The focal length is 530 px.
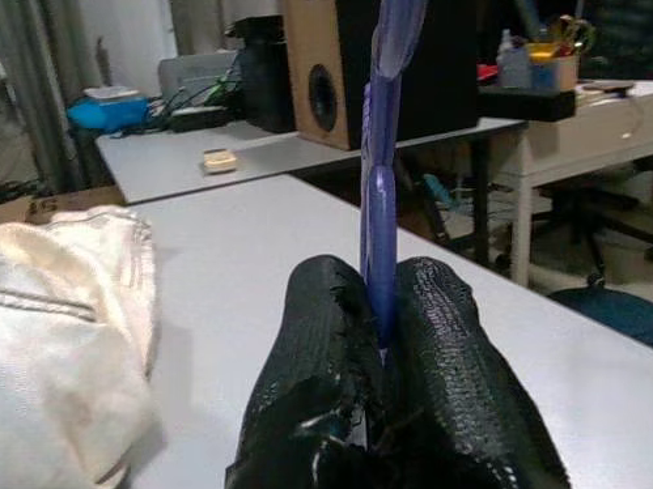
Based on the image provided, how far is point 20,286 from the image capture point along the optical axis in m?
0.225

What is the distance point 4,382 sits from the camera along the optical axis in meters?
0.195

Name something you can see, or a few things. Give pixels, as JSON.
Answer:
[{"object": "purple hanger", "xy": [385, 76]}]

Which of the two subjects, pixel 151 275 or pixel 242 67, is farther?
pixel 242 67

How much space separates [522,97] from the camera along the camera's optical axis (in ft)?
3.119

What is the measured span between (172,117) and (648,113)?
42.13 inches

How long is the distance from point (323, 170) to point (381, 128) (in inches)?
29.53

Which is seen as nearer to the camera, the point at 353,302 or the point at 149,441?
the point at 353,302

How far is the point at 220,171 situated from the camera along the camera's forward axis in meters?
0.834

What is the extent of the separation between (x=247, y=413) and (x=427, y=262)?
3.9 cm

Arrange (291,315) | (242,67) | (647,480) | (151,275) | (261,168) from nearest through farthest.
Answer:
(291,315)
(647,480)
(151,275)
(261,168)
(242,67)

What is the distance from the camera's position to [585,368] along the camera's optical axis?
0.972 feet

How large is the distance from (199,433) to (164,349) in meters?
0.095

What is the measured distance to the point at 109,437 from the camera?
224 mm

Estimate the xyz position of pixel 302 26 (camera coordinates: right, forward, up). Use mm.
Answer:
(-41, 920, 387)

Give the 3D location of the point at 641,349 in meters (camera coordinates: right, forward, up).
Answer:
(0.185, 0.308, -0.062)

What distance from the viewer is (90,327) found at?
0.232m

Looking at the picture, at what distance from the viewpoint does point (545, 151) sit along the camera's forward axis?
100.9cm
